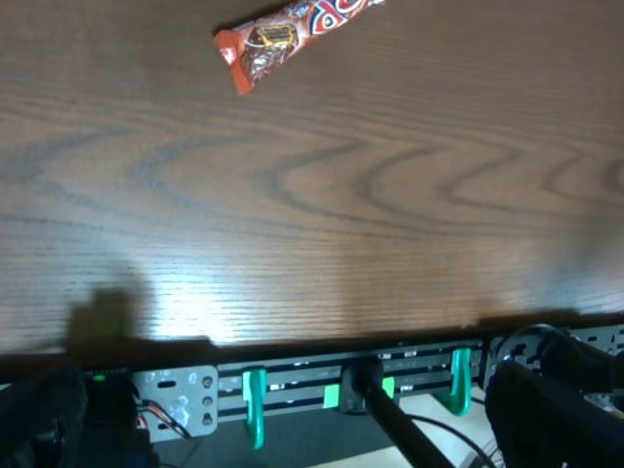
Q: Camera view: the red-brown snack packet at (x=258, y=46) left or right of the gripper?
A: Left.
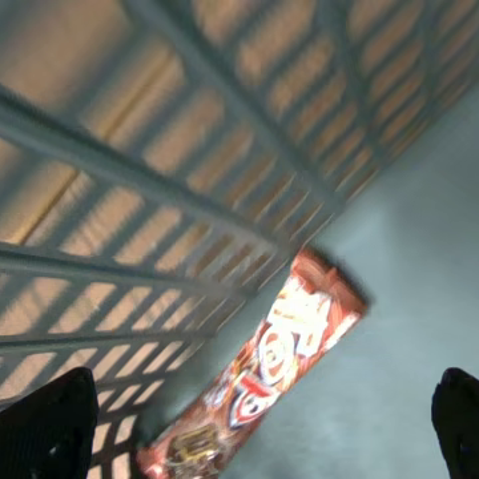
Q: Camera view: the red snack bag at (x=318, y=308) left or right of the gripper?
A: Right.
